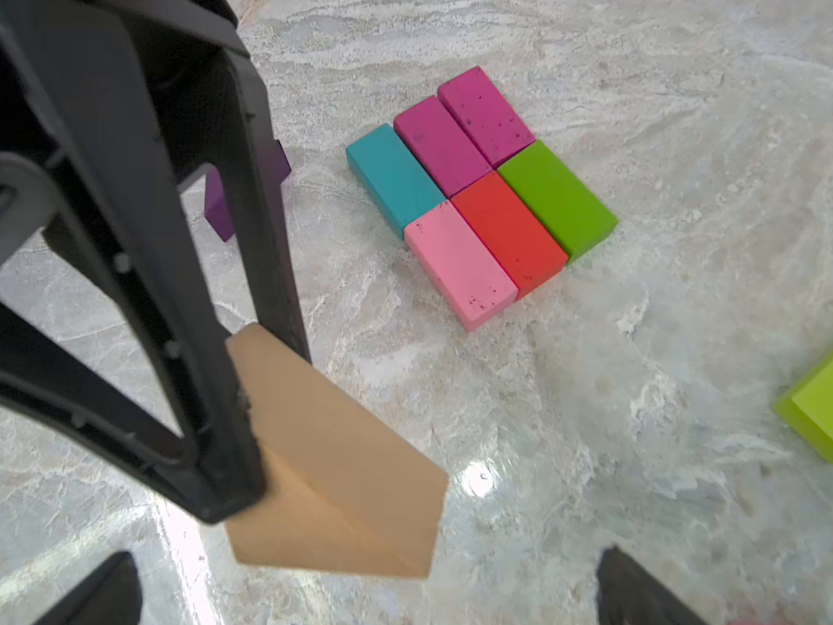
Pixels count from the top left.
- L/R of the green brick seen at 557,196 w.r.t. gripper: right
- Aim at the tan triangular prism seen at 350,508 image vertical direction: up
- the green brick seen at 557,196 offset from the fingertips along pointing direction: 0.187 metres
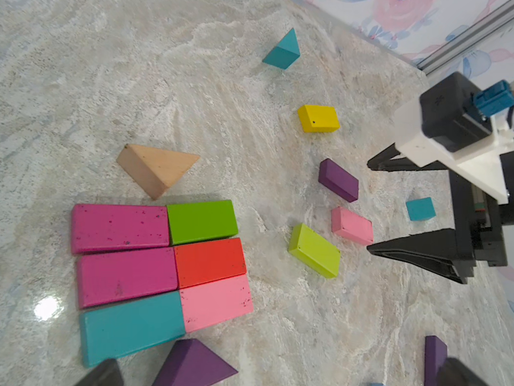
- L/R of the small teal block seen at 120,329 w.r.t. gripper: left
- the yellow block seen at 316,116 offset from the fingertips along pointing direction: 0.346 metres
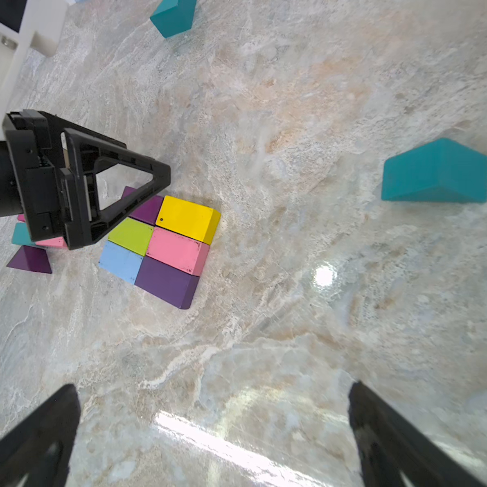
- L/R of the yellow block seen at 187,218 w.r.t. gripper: left
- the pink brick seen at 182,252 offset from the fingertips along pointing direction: 0.162 metres
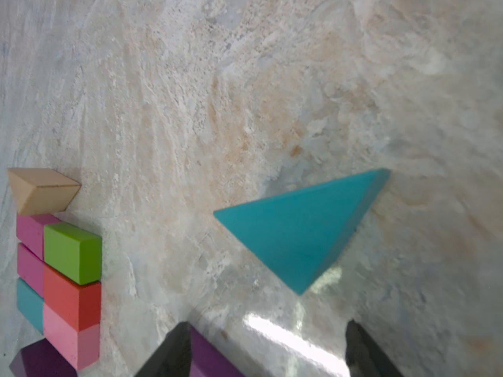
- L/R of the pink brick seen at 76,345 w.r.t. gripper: left
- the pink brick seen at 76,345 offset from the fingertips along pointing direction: 0.058 metres
